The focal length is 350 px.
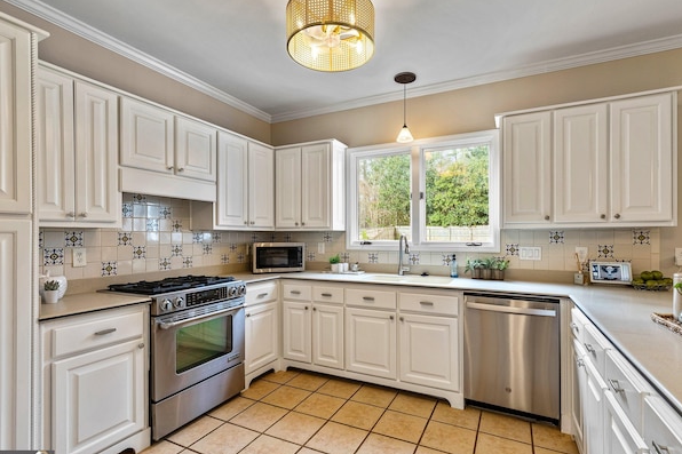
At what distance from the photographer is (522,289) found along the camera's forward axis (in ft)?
7.78

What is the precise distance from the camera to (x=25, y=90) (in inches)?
61.9

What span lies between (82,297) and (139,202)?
0.85m

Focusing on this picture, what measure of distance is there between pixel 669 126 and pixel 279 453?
10.5 ft

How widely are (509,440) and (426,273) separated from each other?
146cm

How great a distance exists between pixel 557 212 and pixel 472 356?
123 centimetres

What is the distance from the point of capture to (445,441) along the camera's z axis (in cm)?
214

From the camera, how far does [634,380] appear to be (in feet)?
3.61

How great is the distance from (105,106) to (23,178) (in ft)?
2.90

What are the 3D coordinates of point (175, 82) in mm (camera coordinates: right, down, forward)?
(-1432, -1251, 3058)

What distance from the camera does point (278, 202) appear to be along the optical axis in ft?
12.1

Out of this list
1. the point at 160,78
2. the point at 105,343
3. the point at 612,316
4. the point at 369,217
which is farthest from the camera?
the point at 369,217

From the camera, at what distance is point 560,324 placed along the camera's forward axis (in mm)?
2224

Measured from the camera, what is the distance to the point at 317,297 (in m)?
3.09

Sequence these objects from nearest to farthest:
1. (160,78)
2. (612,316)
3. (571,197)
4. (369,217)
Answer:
(612,316) < (571,197) < (160,78) < (369,217)

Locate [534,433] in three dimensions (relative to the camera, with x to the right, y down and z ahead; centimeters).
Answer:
(125, 134, 220)

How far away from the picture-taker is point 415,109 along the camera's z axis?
339 cm

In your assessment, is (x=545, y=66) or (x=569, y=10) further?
(x=545, y=66)

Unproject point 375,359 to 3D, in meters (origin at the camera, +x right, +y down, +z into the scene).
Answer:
(0.29, 1.10, 2.85)

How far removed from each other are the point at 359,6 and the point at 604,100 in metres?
1.88

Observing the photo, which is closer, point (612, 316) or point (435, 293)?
point (612, 316)

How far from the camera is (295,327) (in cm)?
320

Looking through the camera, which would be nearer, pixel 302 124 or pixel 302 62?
pixel 302 62
